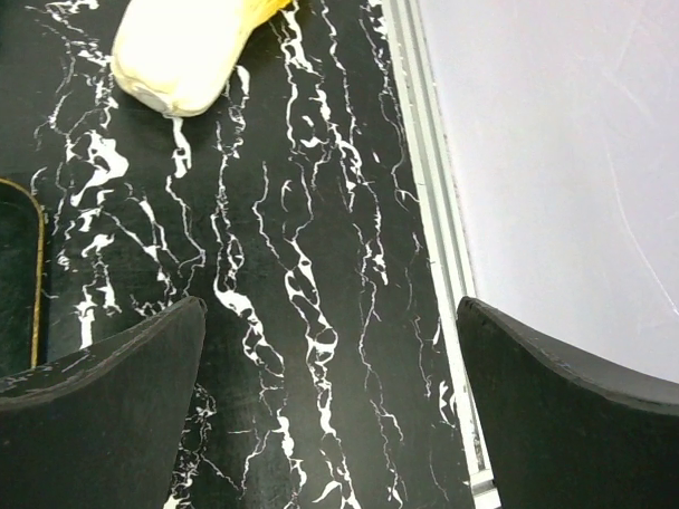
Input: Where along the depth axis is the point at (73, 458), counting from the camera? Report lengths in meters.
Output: about 0.074 meters
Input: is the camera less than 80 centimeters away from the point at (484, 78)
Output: yes
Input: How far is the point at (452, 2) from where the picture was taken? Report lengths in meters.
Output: about 0.437 meters
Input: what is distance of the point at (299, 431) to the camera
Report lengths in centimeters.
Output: about 33.0 centimeters
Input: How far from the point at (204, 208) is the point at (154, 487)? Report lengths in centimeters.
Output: about 25.7 centimeters
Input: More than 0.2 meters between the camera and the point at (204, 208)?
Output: yes
